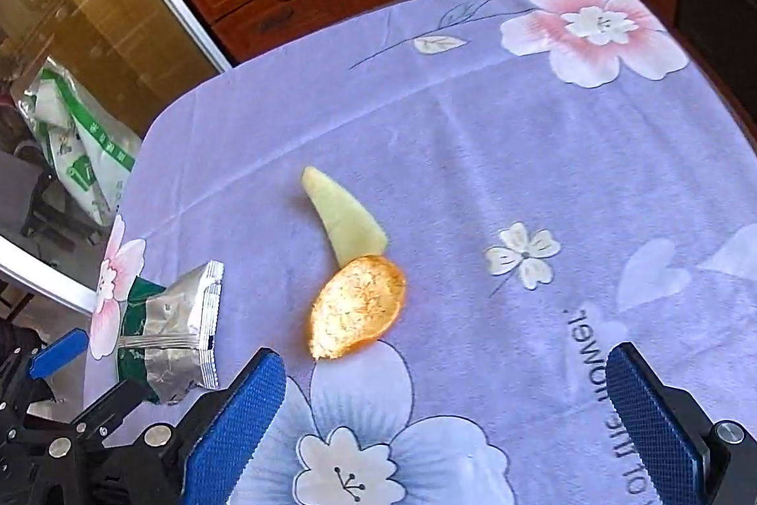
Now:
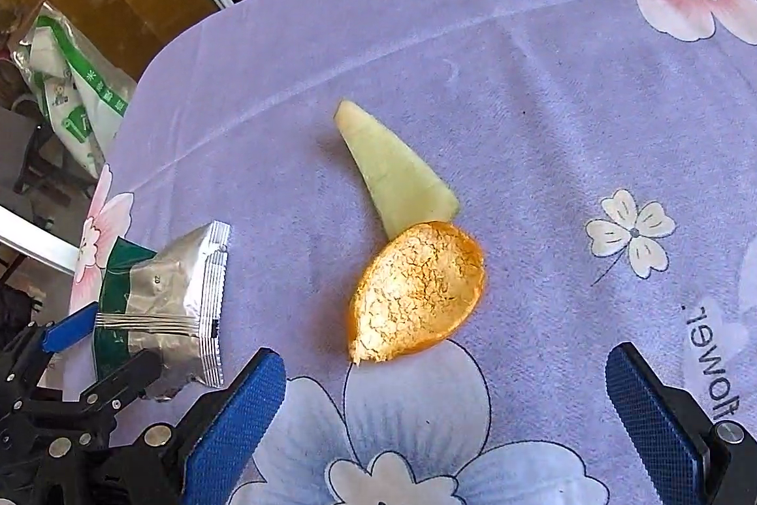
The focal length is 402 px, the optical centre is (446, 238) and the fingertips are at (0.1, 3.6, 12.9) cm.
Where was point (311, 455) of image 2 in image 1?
[286, 433]
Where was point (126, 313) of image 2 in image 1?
[143, 334]
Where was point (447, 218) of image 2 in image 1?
[380, 252]
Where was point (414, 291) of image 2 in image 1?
[359, 307]
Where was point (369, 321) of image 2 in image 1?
[325, 329]
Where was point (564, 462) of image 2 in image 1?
[470, 433]
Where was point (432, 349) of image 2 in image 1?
[370, 349]
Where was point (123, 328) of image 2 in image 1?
[140, 347]
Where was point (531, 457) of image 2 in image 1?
[445, 429]
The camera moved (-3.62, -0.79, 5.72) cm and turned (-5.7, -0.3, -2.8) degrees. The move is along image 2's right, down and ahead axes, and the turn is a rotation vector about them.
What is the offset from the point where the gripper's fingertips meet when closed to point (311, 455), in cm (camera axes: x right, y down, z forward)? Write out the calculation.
In image 1: (286, 433)
Lens distortion: large, but it mostly cancels out here
Corrected for the turn = (286, 433) rotated by (5.7, 0.3, 2.8) degrees = (287, 378)
Disparity in y = 378 - 455 = -77 px
Pixels from centre = 378 - 238 = 140 px
Depth = (focal length × move down - pixels from centre × move ahead) / disparity = (402 × (-0.79) - 140 × 5.72) / (-77) = (-317.58 - 800.8) / (-77) = -1118.38 / (-77) = 14.5 cm
Right of the camera ≈ -5.7 cm
Down from the camera ≈ 9.1 cm
From the fingertips = (right, down, depth) - fingertips = (-5.7, 9.1, 14.5) - (0.1, 3.6, 12.9) = (-5.8, 5.5, 1.6) cm
Would the fingertips close on that exact spot? no
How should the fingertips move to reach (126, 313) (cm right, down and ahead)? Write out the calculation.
In image 1: (143, 334)
Lens distortion: too large to triangulate
Estimated depth ≈ 17.7 cm
Right of the camera ≈ -18.7 cm
Down from the camera ≈ 4.4 cm
From the fingertips = (right, down, depth) - fingertips = (-18.7, 4.4, 17.7) - (0.1, 3.6, 12.9) = (-18.8, 0.8, 4.8) cm
Would the fingertips close on that exact spot? no
